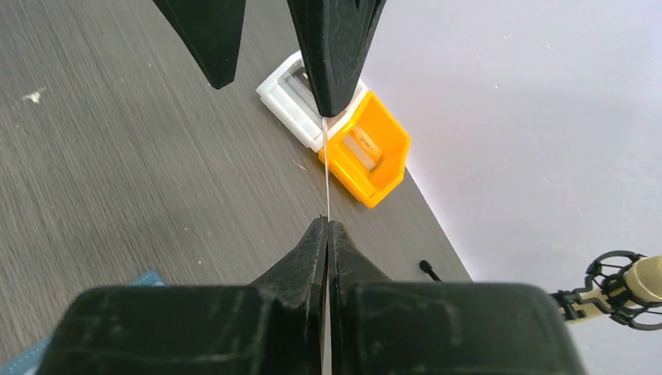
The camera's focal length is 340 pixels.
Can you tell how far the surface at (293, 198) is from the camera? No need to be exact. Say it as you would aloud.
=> Four hundred forty-six millimetres.
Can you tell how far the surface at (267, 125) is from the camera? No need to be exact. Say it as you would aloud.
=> Four hundred eighty-two millimetres.
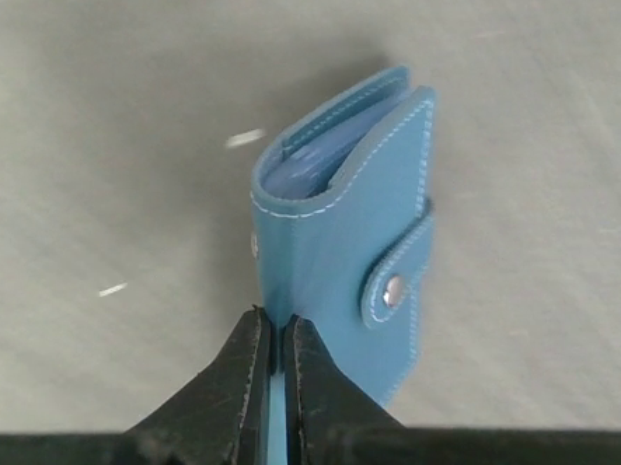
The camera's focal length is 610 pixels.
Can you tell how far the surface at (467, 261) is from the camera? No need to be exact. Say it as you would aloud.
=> Two hundred twenty-seven millimetres.
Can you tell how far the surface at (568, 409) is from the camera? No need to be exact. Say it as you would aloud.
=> Two hundred seventy-eight millimetres.
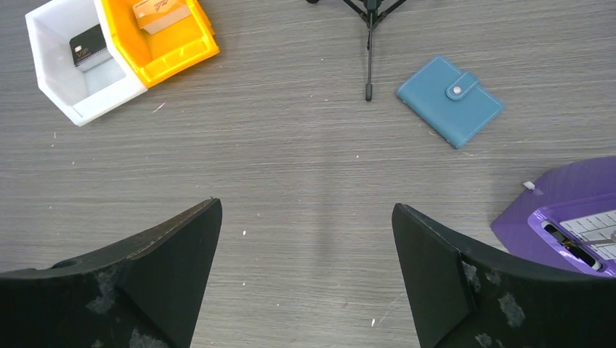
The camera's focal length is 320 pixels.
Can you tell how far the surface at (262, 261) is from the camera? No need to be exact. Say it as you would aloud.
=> Three hundred eighty-eight millimetres.
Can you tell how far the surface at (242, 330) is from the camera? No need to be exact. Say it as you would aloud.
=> Three hundred seventy-two millimetres.
